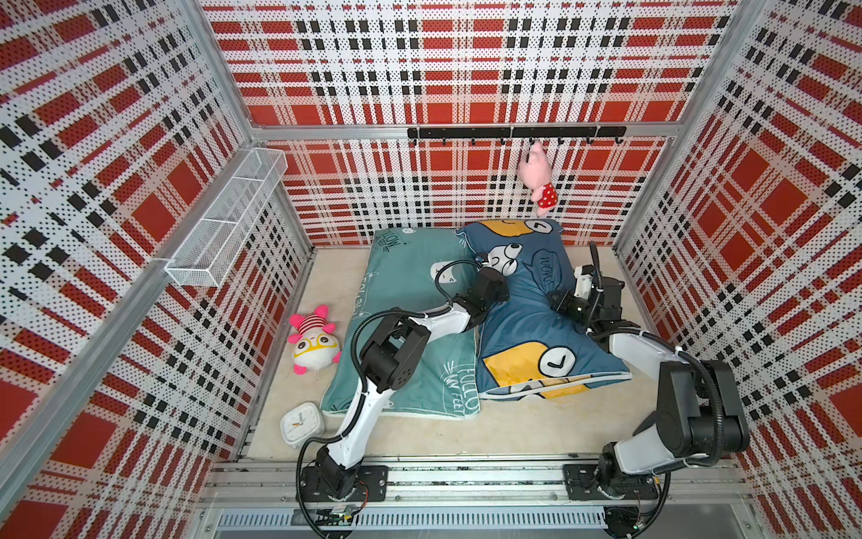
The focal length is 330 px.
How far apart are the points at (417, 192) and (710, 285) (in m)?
0.880
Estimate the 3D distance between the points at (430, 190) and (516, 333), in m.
0.560
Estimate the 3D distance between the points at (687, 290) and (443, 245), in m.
0.737
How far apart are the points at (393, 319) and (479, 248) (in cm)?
53.4
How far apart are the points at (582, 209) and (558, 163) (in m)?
0.226
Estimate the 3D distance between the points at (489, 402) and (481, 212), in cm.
65.0
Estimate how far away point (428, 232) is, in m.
1.180
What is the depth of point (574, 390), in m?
0.857
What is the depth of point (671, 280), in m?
0.992
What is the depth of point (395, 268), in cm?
106.7
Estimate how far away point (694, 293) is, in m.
0.902
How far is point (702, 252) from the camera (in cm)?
86.4
